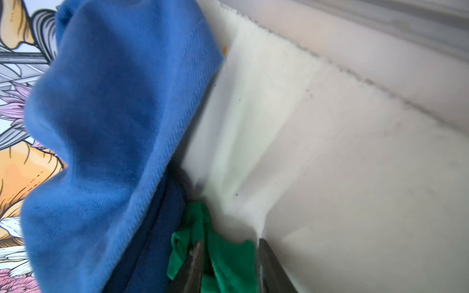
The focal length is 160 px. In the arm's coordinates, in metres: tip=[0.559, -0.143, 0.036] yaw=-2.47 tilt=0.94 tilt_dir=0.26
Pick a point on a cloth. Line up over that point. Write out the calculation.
Cloth: pixel (228, 276)
Spot straight below the gripper: (255, 232)
Offset right in the picture ≈ -0.004 m
Offset up in the picture ≈ -0.023 m
Picture right, in the arm's axes = (cos(yaw), sin(yaw)) = (cos(-2.47), sin(-2.47)) = (-0.783, -0.622)
Picture up, in the arm's axes = (-sin(yaw), cos(yaw)) = (0.622, -0.783)
Move = offset right * picture right + offset up * picture up = -0.004 * (-0.783, -0.622) + (-0.023) * (0.622, -0.783) = (-0.011, 0.020) m
New position = tip + move = (0.559, -0.143) + (-0.011, 0.020) = (0.548, -0.123) m
Length of the move = sqrt((-0.011)^2 + 0.020^2) = 0.023 m
Already lined up (within 0.02 m)? 0.023 >= 0.02, so no
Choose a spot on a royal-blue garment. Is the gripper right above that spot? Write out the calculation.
Royal-blue garment: pixel (114, 98)
Spot straight below the gripper: (255, 232)
Offset right in the picture ≈ -0.061 m
Offset up in the picture ≈ 0.081 m
Picture right, in the arm's axes = (cos(yaw), sin(yaw)) = (cos(-2.47), sin(-2.47)) = (-0.783, -0.622)
Picture up, in the arm's axes = (-sin(yaw), cos(yaw)) = (0.622, -0.783)
Move = offset right * picture right + offset up * picture up = -0.061 * (-0.783, -0.622) + 0.081 * (0.622, -0.783) = (0.098, -0.025) m
New position = tip + move = (0.559, -0.143) + (0.098, -0.025) = (0.657, -0.168) m
Length of the move = sqrt(0.098^2 + (-0.025)^2) = 0.101 m
Lined up (within 0.02 m)? 0.101 >= 0.02, so no
